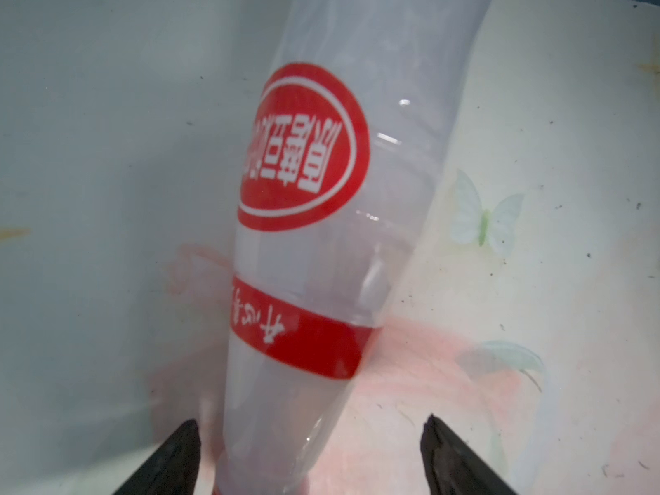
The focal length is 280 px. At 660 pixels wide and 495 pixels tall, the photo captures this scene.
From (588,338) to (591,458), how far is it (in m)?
0.063

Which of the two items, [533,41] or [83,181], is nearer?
[83,181]

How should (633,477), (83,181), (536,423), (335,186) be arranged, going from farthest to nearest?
(633,477) > (536,423) > (83,181) > (335,186)

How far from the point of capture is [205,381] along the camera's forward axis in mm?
98

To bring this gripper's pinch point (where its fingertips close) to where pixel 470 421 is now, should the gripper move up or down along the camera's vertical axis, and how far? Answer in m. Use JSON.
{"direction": "down", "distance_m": 0.023}

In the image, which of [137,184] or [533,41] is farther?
[533,41]

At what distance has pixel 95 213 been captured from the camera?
9.0 centimetres

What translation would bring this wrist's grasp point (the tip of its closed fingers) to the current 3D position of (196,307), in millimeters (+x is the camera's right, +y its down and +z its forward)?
(-43, -35, 7)

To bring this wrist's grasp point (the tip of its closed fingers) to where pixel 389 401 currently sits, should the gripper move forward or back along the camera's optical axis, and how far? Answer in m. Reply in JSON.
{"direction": "forward", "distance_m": 0.029}

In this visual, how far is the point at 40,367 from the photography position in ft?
0.270

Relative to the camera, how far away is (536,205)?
15.2 cm

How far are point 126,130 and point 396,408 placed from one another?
0.149 meters

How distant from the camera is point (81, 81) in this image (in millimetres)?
92

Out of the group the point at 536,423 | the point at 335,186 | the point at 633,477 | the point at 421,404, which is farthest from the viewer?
the point at 633,477

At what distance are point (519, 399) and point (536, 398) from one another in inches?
0.47

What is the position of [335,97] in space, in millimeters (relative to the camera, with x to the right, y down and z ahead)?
(1, -35, 73)

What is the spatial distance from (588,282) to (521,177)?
0.226ft

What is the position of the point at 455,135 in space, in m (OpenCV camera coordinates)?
(0.058, -0.049, 0.138)

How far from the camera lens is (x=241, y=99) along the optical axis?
0.355 feet

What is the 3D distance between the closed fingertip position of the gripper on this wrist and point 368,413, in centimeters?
3.6

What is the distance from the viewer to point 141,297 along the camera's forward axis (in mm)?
93

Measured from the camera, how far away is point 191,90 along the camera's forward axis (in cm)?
10.3

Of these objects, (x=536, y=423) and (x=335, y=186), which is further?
(x=536, y=423)

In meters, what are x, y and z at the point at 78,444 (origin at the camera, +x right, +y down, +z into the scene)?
(-0.085, 0.062, 0.084)

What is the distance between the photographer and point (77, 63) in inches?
3.61

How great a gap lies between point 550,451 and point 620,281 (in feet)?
0.321

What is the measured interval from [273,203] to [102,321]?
75 millimetres
